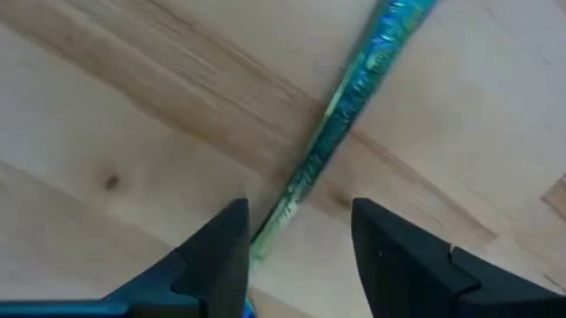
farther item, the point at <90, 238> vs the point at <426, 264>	point at <90, 238>
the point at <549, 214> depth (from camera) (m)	0.12
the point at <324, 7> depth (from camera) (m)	0.09
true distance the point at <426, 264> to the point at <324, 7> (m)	0.06
